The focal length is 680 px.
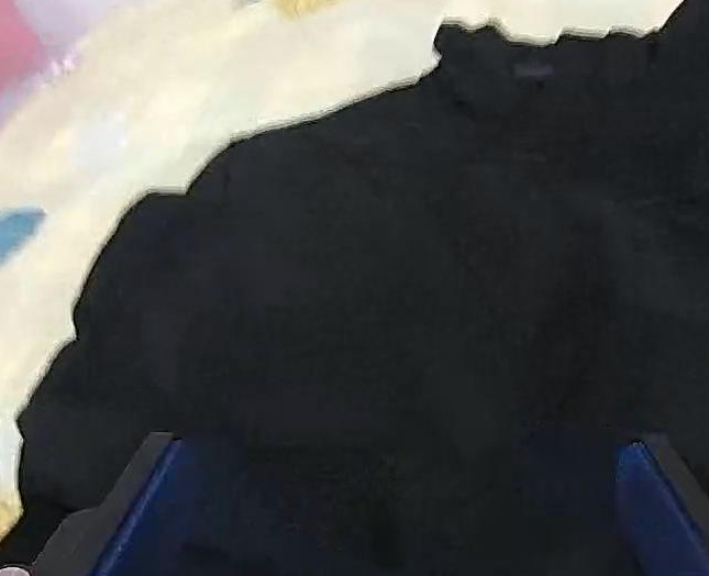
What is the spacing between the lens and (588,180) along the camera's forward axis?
27.5cm

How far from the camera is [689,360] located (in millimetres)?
209

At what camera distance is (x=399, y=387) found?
250 mm

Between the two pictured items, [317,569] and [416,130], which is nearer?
[317,569]

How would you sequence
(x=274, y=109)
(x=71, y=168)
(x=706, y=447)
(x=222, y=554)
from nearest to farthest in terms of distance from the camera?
(x=706, y=447) < (x=222, y=554) < (x=274, y=109) < (x=71, y=168)

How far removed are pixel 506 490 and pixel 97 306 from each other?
0.788 feet

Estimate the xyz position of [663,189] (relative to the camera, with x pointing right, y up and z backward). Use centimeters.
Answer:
(12.6, 4.0, -25.6)

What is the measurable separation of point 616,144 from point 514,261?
74 millimetres

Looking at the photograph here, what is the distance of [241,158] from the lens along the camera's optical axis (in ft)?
1.303

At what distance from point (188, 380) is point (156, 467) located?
19.6cm

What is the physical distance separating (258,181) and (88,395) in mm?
148

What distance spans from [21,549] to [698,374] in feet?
0.992

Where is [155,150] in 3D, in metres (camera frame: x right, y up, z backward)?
(-0.173, 0.118, -0.563)

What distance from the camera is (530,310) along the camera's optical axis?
0.819 ft

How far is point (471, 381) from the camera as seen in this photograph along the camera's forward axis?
0.241 meters

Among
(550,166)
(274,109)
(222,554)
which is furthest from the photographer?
(274,109)

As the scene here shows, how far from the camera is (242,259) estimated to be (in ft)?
1.090

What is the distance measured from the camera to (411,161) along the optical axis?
332mm

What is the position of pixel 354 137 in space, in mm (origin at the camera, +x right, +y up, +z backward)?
(0, 82, -365)

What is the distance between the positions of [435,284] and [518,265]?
3.5 cm

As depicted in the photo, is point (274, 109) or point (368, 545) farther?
point (274, 109)

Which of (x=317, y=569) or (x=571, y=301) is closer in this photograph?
(x=317, y=569)

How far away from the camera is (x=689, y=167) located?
0.255 meters
